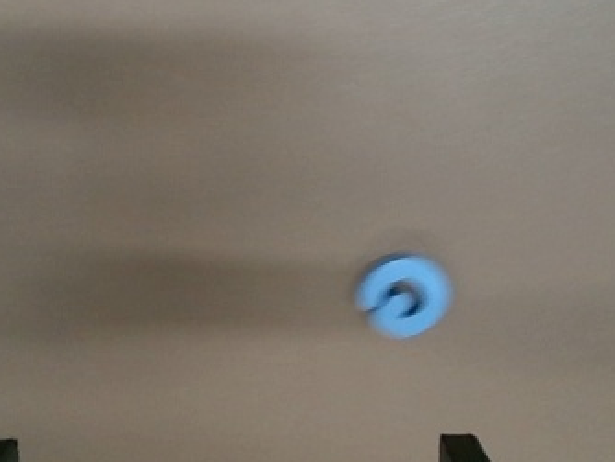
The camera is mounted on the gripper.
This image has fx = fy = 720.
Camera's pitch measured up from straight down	16°
